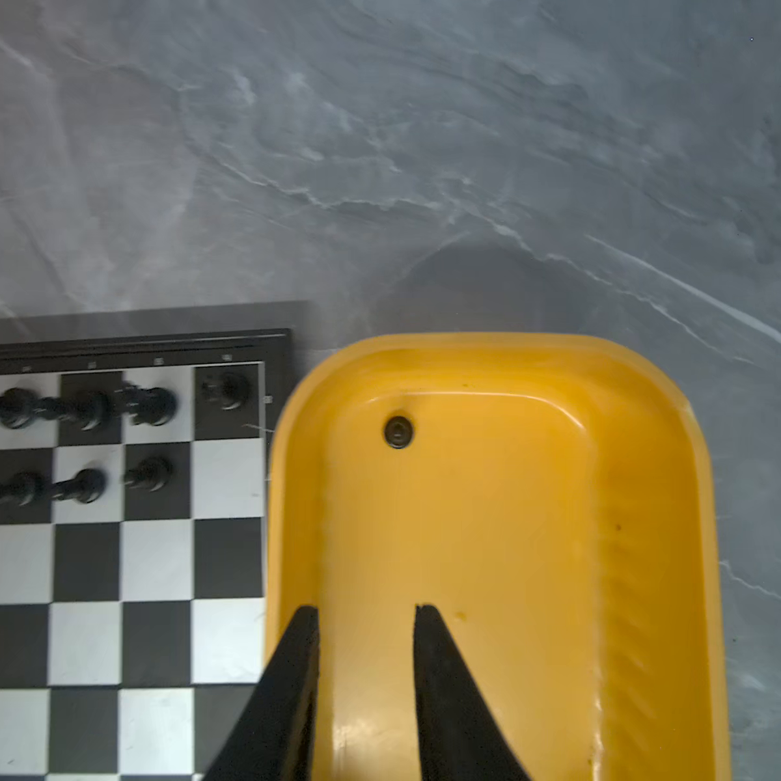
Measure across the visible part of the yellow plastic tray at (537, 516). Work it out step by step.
Actual size ~ 16.1 cm
Opposite edges: (269, 557), (716, 557)
Size in pixels = 716 - 269 = 447 px
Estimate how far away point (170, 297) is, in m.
0.248
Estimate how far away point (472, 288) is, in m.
0.238
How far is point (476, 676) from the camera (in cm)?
21.4
